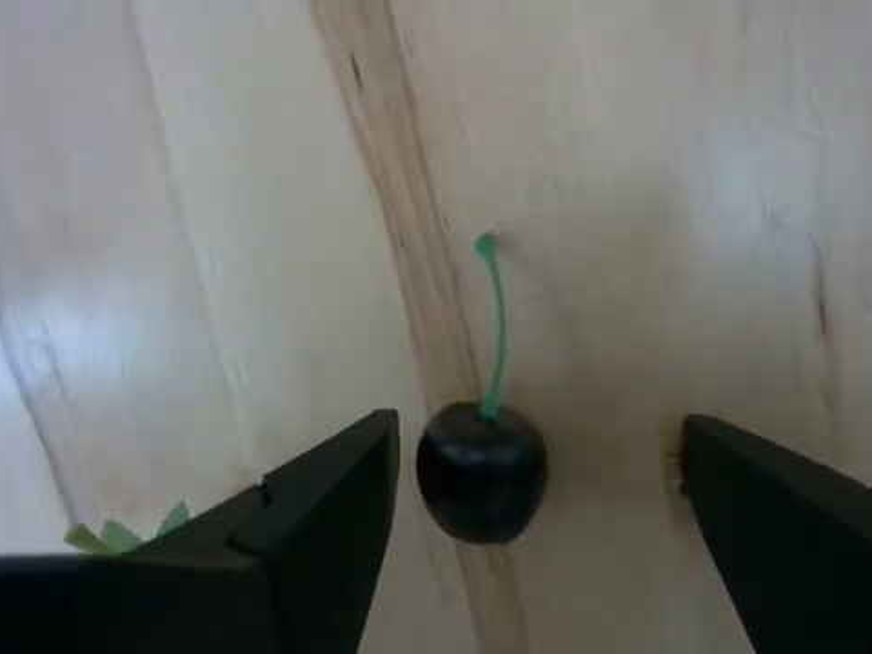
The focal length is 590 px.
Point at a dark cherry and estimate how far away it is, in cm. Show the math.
Location: (482, 471)
Edges: (417, 465), (545, 483)
Size in the image = sqrt((545 - 417)^2 + (483 - 465)^2) = 129 px
Actual size ≈ 2.4 cm
Depth = focal length * actual size / size in the image = 590 * 2.4 / 129 = 11.0 cm
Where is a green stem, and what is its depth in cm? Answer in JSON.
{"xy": [487, 242], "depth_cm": 11.1}
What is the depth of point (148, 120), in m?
0.124
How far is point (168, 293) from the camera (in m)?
0.129
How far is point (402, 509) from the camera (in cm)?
12.3
